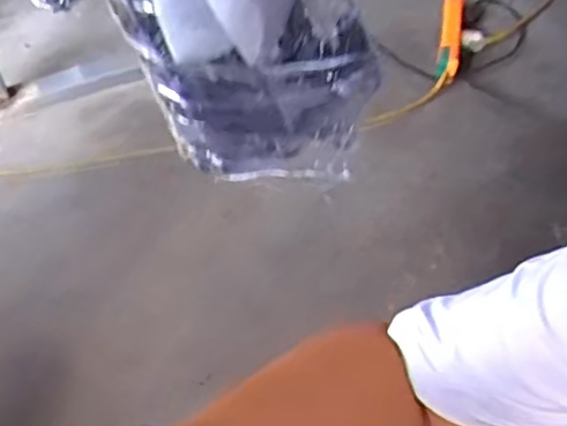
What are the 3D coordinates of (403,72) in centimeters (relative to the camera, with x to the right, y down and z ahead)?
(20.3, -23.9, 117.5)

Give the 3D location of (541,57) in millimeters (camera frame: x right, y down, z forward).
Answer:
(432, -261, 1168)

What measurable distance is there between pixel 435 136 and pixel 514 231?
19.6cm

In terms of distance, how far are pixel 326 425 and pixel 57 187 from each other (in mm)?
873

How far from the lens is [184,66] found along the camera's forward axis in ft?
0.708

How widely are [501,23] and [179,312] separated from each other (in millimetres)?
737

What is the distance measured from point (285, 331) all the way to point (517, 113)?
501 millimetres

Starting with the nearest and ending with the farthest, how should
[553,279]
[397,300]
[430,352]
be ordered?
[553,279] < [430,352] < [397,300]

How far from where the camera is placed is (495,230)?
977 mm

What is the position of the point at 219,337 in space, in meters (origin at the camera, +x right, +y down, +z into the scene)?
(-0.095, 0.186, 1.029)

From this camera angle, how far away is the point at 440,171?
104.3 cm

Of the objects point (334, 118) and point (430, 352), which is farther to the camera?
point (430, 352)

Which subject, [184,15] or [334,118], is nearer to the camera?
[184,15]

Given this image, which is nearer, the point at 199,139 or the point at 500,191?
the point at 199,139

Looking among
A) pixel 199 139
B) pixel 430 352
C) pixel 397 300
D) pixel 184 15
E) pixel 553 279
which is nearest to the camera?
pixel 184 15

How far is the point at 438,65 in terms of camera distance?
1178 millimetres

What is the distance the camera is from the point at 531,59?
1.170m

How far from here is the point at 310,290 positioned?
102.5 cm

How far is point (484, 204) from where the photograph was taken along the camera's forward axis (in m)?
1.003

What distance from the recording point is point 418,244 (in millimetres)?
975

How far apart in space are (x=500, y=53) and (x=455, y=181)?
11.53 inches

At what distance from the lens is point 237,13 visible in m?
0.198
